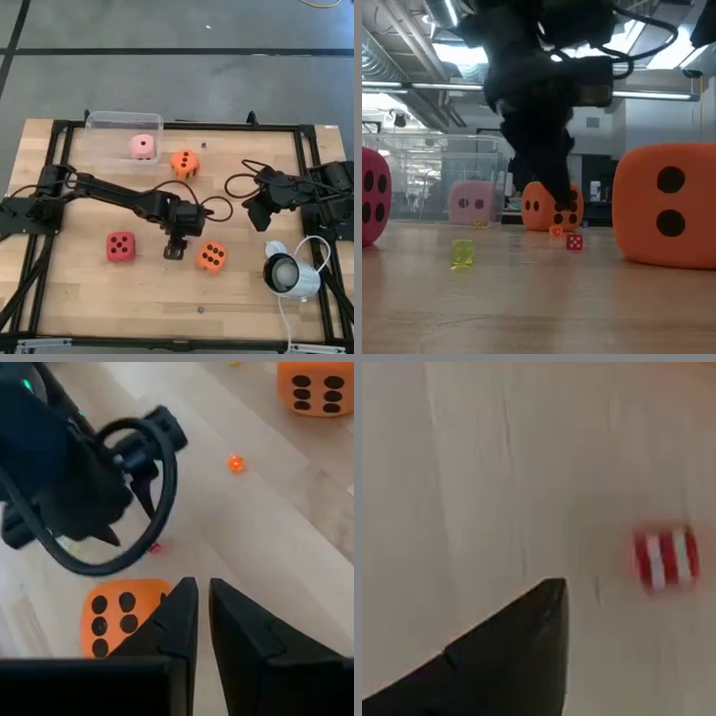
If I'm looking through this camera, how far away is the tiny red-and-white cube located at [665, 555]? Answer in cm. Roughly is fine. approximately 16 centimetres
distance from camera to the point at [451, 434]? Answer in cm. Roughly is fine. approximately 16 centimetres
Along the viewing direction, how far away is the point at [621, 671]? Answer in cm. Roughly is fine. approximately 16 centimetres
